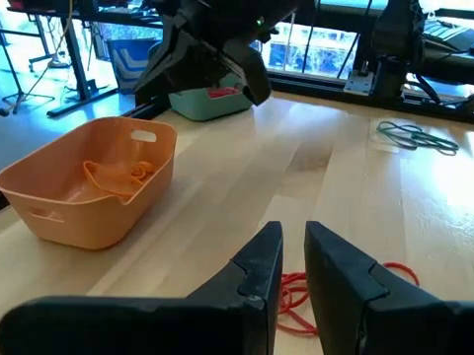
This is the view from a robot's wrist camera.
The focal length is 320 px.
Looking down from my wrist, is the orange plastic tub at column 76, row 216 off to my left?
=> Yes
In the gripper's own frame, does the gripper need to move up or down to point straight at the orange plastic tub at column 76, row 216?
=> Down
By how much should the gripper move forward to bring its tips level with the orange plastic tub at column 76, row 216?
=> 11.7 centimetres
